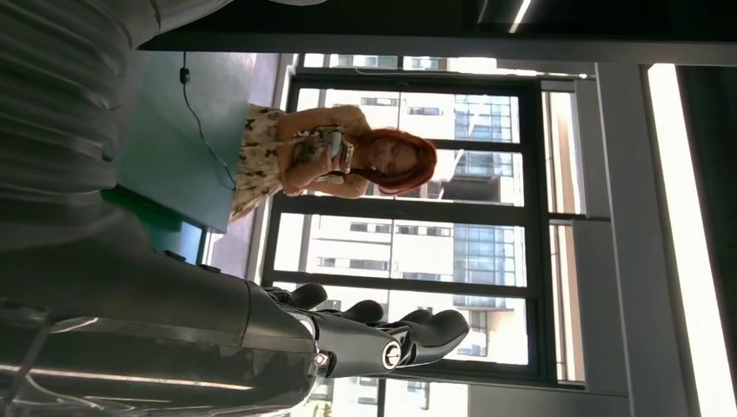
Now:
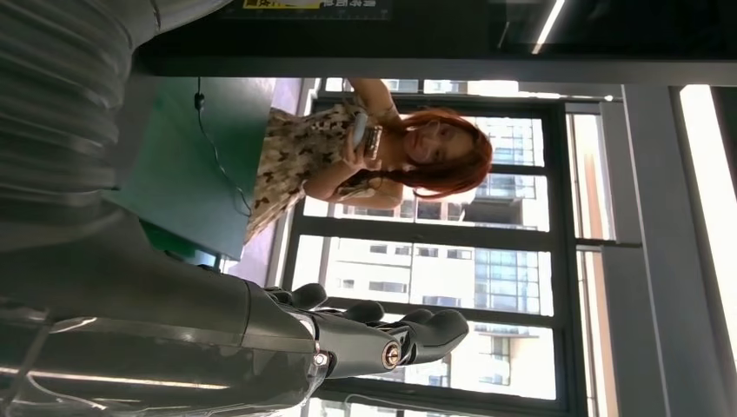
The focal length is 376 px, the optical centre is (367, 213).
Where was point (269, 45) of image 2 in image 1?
[255, 20]
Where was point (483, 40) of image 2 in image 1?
[461, 18]
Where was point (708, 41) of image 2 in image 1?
[663, 23]
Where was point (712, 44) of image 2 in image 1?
[665, 26]
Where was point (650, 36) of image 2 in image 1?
[613, 18]
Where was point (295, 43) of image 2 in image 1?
[280, 18]
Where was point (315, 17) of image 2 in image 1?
out of view
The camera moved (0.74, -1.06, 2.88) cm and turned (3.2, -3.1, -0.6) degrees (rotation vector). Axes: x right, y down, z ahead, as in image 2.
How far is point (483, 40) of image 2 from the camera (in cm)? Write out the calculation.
Same point in image 1: (461, 18)
Lens distortion: small
With the camera's turn undone = (461, 18) rotated by (-3.2, 3.1, 0.6) degrees = (482, 42)
Parallax in y = 42 - 40 = 2 px, too small to triangulate
Estimated depth ~ 41.9 cm
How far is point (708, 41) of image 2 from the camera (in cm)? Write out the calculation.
Same point in image 1: (663, 23)
Lens distortion: small
With the camera's turn undone = (663, 23) rotated by (-3.2, 3.1, 0.6) degrees = (691, 44)
Parallax in x = 691 - 708 = -17 px
Pixels from centre = 691 - 367 = 324 px
Depth = (focal length * move right - pixels from centre * move ahead) / parallax = (376 * 0.74 - 324 * 2.88) / (-17) = (278.24 - 933.12) / (-17) = -654.88 / (-17) = 38.5 cm
